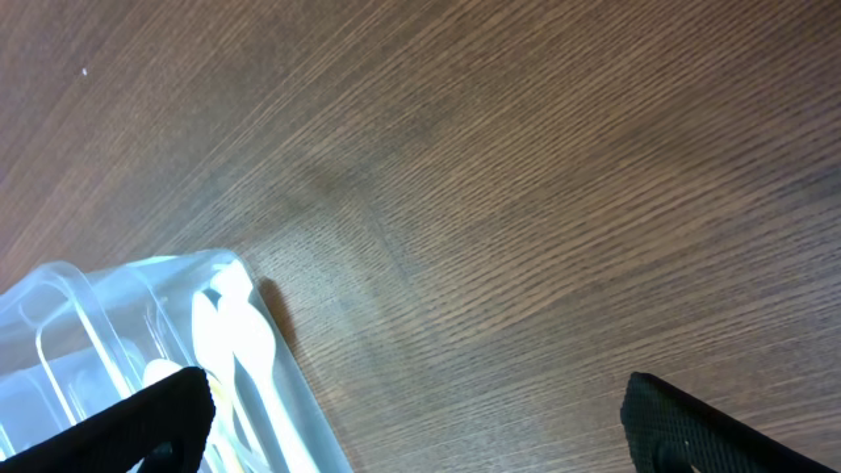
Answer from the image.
**Question:** Is the white spoon seen at (250,334) beyond where the jaws end up after a 300mm advance along their pointing direction? Reply YES or NO.
**Answer:** NO

**Question:** Relative to the hand, does the white spoon seen at (250,334) fall on the left or right?
**Answer:** left

